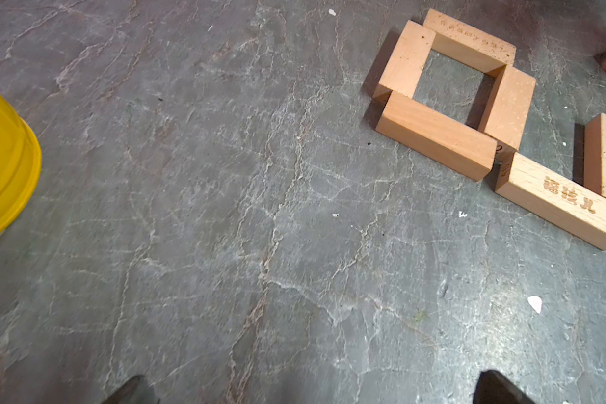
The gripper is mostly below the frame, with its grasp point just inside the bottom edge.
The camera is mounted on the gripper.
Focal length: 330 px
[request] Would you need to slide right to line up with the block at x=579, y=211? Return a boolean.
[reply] true
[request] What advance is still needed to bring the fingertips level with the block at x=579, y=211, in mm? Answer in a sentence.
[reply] Along where the gripper points, the separation between its tips and the block at x=579, y=211 is 119 mm.
